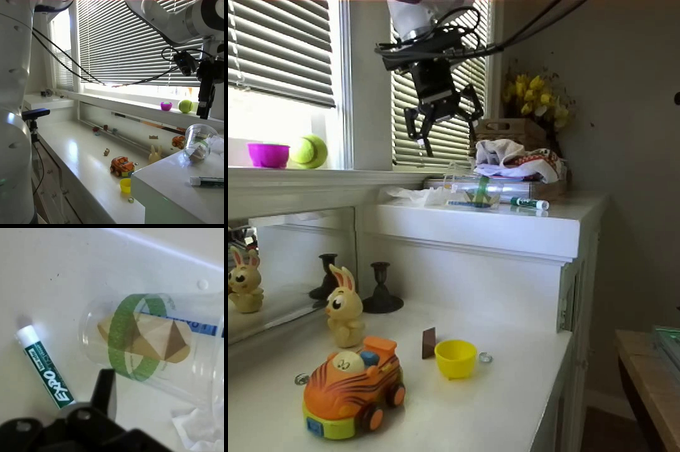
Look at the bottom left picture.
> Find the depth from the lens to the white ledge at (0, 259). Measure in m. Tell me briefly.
Roughly 0.321 m from the viewpoint.
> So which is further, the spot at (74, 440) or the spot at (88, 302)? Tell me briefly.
The spot at (88, 302) is deeper.
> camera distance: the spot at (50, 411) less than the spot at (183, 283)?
No
